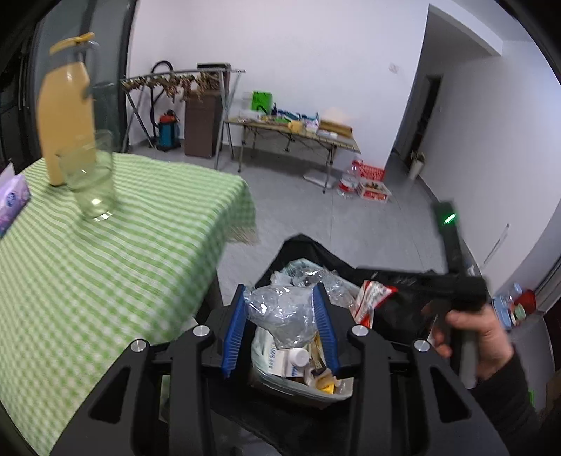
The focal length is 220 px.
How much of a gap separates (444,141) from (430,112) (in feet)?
2.957

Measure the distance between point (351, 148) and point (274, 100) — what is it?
3.092 ft

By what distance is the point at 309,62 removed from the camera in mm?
1513

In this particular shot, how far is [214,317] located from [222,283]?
0.976m

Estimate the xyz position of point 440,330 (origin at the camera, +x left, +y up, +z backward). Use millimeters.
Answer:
(-176, -102, -169)

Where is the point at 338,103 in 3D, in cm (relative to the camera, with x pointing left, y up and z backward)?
(-57.1, 127.8, -172.5)

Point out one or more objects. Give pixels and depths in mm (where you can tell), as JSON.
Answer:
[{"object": "crumpled clear plastic bottle", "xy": [280, 312]}, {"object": "bin", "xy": [297, 386], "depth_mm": 274}, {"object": "tissue pack", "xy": [12, 200]}, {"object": "yellow jug", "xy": [66, 115]}, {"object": "glass jar", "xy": [92, 175]}, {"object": "green checked cloth", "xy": [105, 263], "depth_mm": 167}]

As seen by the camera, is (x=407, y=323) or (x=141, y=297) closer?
(x=141, y=297)

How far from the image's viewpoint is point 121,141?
190.8 cm

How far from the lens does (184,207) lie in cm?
25.6

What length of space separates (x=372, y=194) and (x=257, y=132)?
4.288ft

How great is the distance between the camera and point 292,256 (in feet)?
1.973

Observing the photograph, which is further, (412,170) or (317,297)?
(412,170)

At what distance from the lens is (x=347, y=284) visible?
444 millimetres

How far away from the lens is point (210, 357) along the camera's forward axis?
6.6 cm

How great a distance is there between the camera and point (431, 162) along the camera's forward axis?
99.34 inches

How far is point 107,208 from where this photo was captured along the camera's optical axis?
0.220 m

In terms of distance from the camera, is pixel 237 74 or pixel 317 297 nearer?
pixel 317 297
